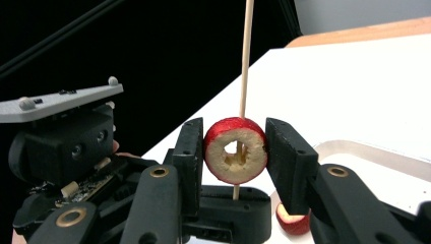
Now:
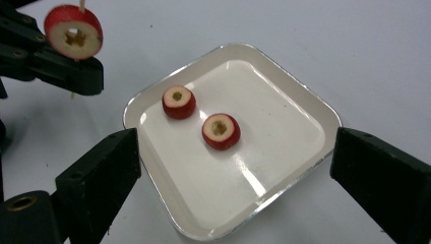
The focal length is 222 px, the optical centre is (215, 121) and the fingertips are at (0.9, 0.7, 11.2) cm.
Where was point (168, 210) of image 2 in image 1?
out of view
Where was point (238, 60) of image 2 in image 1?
[338, 154]
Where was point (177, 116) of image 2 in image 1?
[297, 232]
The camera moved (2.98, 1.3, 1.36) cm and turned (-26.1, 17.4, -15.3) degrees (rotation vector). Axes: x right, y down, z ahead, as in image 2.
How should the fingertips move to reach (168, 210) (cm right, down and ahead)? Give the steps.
Match in image 1: out of view, so can't triangulate
Depth ≈ 15.5 cm
Right of the camera = (x − centre x) × depth ÷ focal length = (168 − 215) × 15.5 ÷ 222 = -3.3 cm
Down from the camera = (y − centre y) × depth ÷ focal length = (210 − 121) × 15.5 ÷ 222 = 6.2 cm
From the fingertips = (right, down, depth) − fingertips = (-3.3, 6.2, 15.5) − (0.9, 0.7, 11.2) = (-4.2, 5.5, 4.3) cm
If I closed now, would that point be between the fingertips? no
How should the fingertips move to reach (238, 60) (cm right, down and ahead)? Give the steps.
Match in image 1: (338, 154)
Lens distortion: small
Corrected for the turn = (338, 154) rotated by (26.1, -17.4, 15.3) degrees = (263, 73)
Disparity in x = 263 − 238 = 25 px
Pixels from centre = 263 − 215 = 48 px
Depth = (focal length × move right − pixels from centre × move ahead) ÷ disparity = (222 × 2.98 − 48 × 1.36) ÷ 25 = (661.56 − 65.28) ÷ 25 = 596.28 ÷ 25 = 23.9 cm
Right of the camera = (x − centre x) × depth ÷ focal length = (238 − 215) × 23.9 ÷ 222 = 2.5 cm
Down from the camera = (y − centre y) × depth ÷ focal length = (60 − 121) × 23.9 ÷ 222 = -6.6 cm
From the fingertips = (right, down, depth) − fingertips = (2.5, -6.6, 23.9) − (0.9, 0.7, 11.2) = (1.6, -7.3, 12.7) cm
If I closed now, would that point be between the fingertips? no
